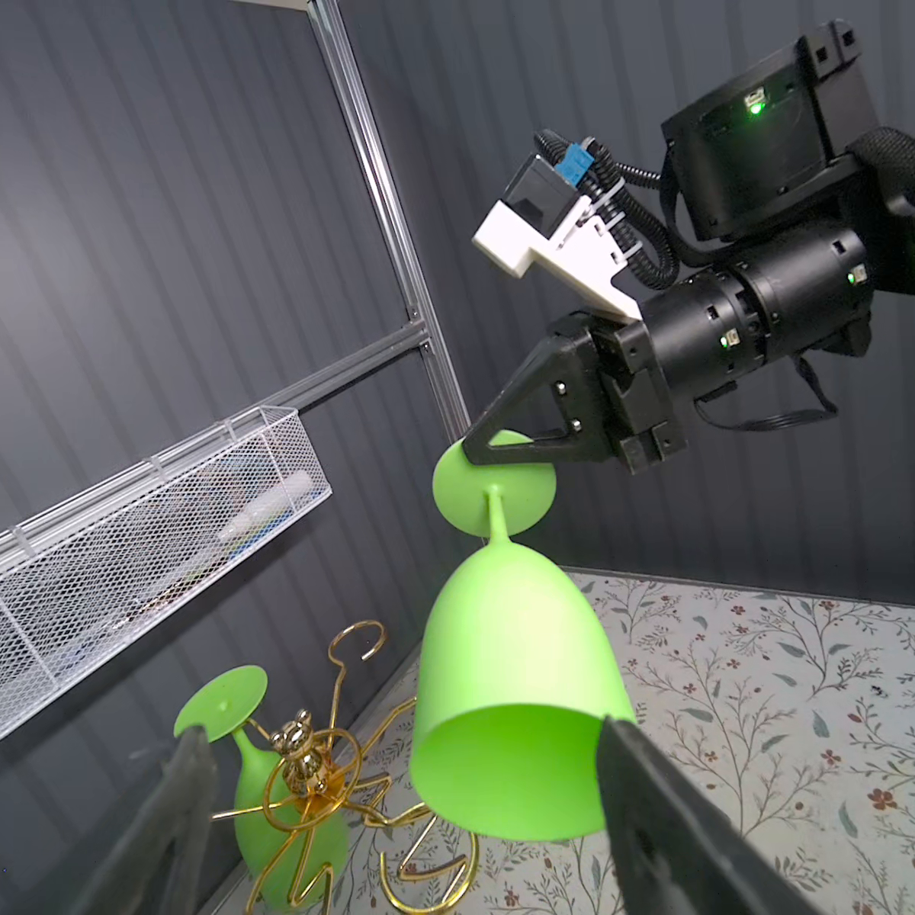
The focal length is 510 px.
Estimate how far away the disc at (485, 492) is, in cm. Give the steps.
True size ≈ 7.3 cm
Edges: (433, 479), (548, 508)
Size in the image = √((548 - 433)² + (508 - 479)²) = 119 px
Depth = focal length · true size / size in the image = 510 · 7.3 / 119 = 31.3 cm
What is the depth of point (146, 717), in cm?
59.4
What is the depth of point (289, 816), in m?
0.368
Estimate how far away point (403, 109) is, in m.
0.796
